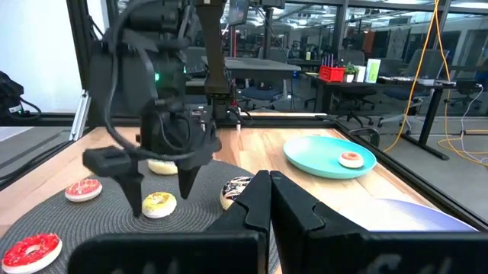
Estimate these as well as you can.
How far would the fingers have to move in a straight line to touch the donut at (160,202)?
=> Close to 301 millimeters.
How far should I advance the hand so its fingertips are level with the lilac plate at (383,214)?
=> 220 millimeters forward.
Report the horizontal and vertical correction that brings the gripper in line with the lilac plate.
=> It needs 200 millimeters to the right and 188 millimeters down.
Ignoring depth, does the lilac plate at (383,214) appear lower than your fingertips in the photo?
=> Yes.
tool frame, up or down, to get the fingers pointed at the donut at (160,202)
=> In the gripper's frame, pointing straight at the donut at (160,202) requires the gripper to move down.
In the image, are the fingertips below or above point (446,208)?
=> The fingertips appear above point (446,208) in the image.
